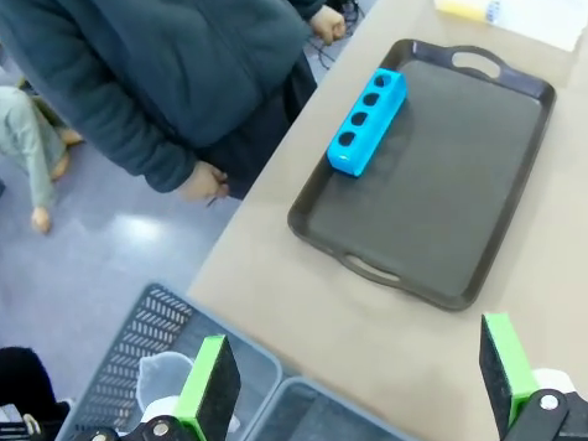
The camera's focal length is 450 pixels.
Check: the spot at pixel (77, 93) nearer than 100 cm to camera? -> yes
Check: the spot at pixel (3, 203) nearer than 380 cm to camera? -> yes
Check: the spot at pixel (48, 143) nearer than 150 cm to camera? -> no
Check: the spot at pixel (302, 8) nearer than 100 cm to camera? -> yes
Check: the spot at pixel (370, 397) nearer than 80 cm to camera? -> yes
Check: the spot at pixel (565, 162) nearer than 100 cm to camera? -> yes
